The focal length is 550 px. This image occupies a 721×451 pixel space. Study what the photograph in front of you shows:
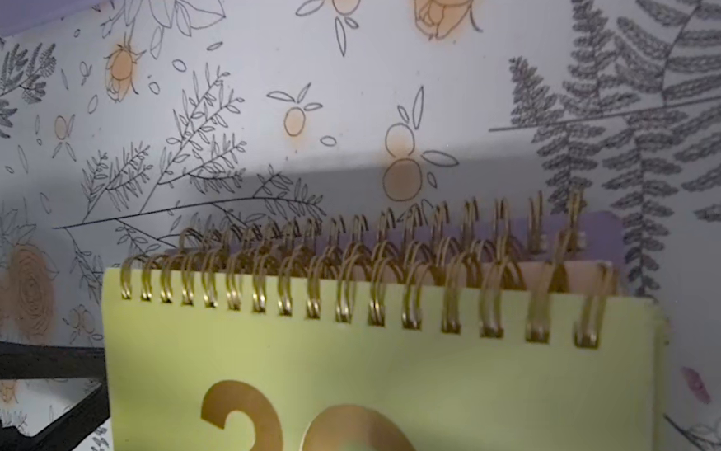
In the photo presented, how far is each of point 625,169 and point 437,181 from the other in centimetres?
4.8

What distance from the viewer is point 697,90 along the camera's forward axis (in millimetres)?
112

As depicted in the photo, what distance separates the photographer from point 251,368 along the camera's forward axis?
13.6cm

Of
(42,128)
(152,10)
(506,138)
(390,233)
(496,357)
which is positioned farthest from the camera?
(42,128)

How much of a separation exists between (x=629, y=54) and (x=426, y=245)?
0.211ft

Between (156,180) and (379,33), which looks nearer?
(379,33)

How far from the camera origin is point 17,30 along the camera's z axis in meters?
0.263

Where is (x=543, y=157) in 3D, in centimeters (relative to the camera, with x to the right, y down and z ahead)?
(4.5, -1.5, 13.1)

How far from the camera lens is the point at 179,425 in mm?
152

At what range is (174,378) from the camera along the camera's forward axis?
0.500ft

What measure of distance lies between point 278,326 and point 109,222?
0.139 m

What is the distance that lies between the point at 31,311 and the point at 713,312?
0.288 metres

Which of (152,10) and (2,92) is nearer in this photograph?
(152,10)

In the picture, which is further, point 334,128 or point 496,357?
point 334,128

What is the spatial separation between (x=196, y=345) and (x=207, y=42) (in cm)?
10.1

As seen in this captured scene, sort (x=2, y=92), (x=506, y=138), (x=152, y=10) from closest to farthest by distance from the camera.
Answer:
(x=506, y=138) < (x=152, y=10) < (x=2, y=92)

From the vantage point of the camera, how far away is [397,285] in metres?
0.114

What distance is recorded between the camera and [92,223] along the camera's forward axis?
0.247 metres

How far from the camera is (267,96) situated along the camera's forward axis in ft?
0.608

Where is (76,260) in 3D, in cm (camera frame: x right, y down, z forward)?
(-12.1, 1.6, 25.6)

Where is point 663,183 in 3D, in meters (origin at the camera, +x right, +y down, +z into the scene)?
(0.066, -0.008, 0.115)

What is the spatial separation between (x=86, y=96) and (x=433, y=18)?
16.0cm

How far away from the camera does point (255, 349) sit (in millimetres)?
135
